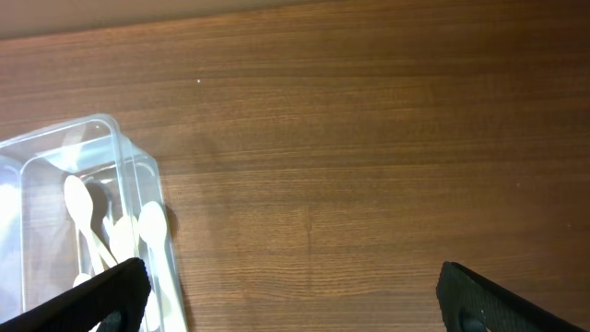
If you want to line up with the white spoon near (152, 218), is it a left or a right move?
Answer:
left
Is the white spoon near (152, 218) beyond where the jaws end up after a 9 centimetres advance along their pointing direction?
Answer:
yes
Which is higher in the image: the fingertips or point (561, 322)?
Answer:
the fingertips
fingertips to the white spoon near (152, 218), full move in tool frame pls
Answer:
16.7 centimetres to the left, then 13.3 centimetres down, then 22.2 centimetres forward
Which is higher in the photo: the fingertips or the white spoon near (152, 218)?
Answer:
the white spoon near (152, 218)
